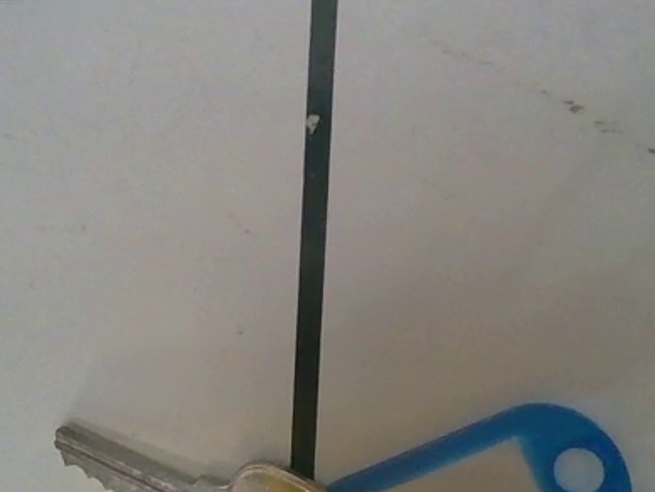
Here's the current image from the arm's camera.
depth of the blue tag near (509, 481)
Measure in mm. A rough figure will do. 94 millimetres
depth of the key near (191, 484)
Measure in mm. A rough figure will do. 107 millimetres
